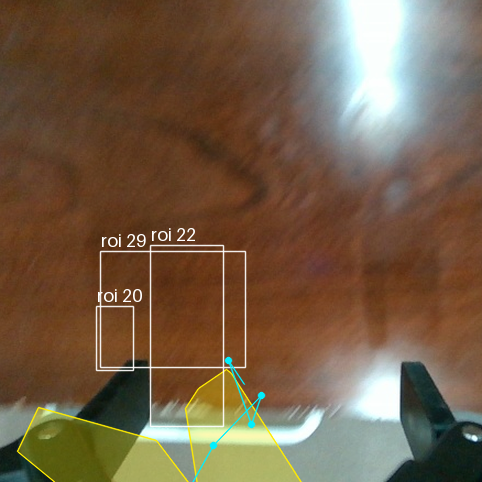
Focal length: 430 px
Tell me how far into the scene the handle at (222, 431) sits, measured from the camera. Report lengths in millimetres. 259
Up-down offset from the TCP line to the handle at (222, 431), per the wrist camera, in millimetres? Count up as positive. -74
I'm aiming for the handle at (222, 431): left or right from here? left
